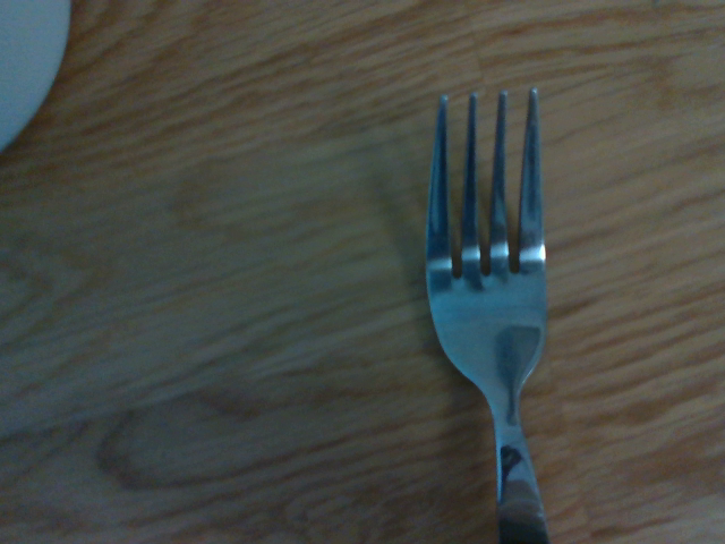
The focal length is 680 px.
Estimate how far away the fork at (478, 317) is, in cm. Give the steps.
Physical span ≈ 2.5 cm
Opposite edges: (433, 318), (546, 316)
Span in pixels = √((546 - 433)² + (318 - 316)²) = 113 px
Depth = focal length · physical span / span in pixels = 680 · 2.5 / 113 = 15.0 cm
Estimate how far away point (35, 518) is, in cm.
16.0
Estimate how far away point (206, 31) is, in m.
0.18
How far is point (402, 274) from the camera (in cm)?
16.5
